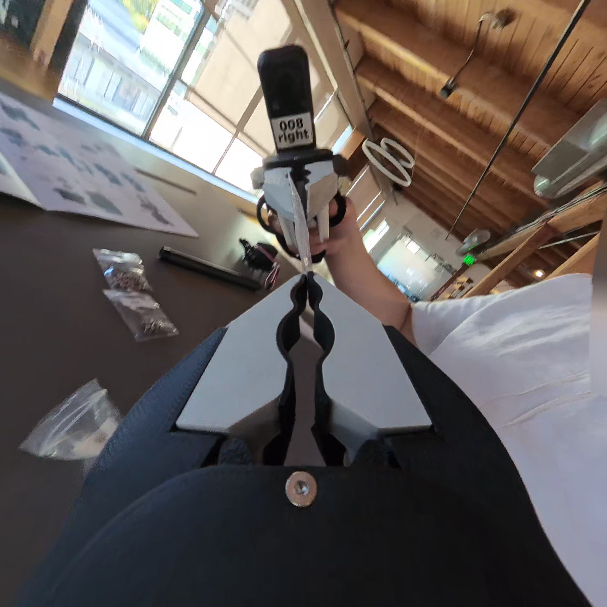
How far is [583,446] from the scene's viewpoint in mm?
184

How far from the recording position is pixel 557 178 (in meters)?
2.472

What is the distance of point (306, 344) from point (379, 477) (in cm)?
36.9

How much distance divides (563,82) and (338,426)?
4059 mm

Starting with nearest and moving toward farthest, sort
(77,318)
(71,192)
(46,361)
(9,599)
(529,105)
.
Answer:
1. (9,599)
2. (46,361)
3. (77,318)
4. (71,192)
5. (529,105)

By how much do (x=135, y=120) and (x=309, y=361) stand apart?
4.216 m

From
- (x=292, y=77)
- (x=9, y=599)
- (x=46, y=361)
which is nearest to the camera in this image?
(x=9, y=599)

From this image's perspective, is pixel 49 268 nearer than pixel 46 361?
No

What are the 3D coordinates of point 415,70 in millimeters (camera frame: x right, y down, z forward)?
(1678, -3433, 3931)

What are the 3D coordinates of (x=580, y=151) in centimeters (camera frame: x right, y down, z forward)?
(217.2, -117.5, 204.1)

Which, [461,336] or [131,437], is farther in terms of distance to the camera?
[461,336]

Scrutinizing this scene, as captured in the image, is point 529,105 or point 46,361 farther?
point 529,105

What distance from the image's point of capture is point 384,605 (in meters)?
0.038

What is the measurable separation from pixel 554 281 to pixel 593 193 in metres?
3.835

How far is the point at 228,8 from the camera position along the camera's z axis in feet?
10.102

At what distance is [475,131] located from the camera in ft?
13.081

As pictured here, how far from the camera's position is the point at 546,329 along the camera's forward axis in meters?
0.264

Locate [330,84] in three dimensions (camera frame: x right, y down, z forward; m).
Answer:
(0.481, -3.822, 4.703)

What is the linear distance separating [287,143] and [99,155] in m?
0.378

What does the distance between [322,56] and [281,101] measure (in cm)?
526.9

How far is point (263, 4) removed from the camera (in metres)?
3.270

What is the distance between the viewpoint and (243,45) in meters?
3.454

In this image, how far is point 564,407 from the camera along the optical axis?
20.8cm
